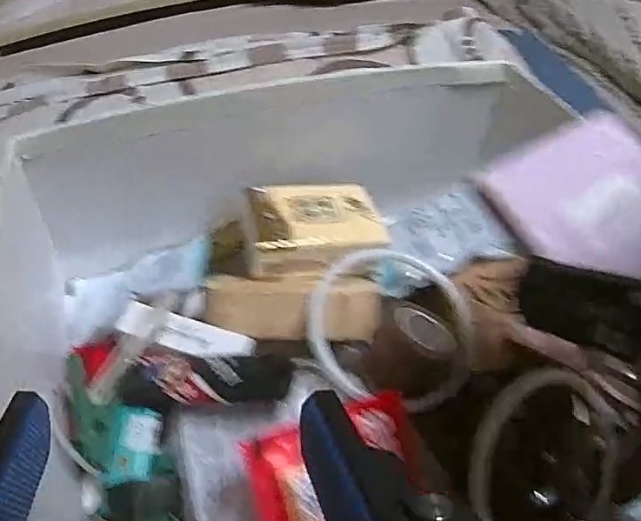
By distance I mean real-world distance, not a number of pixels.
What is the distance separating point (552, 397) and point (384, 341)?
82mm

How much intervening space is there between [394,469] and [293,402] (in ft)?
0.445

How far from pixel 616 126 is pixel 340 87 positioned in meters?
0.154

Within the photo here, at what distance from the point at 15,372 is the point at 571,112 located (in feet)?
1.023

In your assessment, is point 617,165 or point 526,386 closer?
point 617,165

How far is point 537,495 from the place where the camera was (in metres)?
0.191

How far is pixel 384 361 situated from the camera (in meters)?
0.240

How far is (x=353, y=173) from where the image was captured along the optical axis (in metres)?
0.326

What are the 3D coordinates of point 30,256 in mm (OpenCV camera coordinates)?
(-137, -2, 226)

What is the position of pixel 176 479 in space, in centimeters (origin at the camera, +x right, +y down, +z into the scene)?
(-5.5, 9.0, 19.9)

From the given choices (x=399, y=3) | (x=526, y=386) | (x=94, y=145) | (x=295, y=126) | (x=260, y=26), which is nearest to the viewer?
(x=526, y=386)

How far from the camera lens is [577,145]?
0.167 metres

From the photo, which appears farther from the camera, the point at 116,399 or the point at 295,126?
the point at 295,126

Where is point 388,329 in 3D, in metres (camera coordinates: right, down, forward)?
(0.032, 0.031, 0.244)

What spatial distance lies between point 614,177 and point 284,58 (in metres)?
0.369

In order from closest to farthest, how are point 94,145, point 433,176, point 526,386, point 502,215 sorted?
point 502,215, point 526,386, point 94,145, point 433,176

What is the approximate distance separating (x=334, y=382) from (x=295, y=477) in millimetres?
55

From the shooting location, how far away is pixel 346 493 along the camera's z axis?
92 mm

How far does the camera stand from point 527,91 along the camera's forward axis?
31.0cm

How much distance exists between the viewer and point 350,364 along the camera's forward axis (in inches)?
9.74

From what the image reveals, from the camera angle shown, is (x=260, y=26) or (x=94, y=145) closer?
(x=94, y=145)

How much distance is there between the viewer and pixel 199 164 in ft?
0.927

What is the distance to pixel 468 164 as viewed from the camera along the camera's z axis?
359 mm
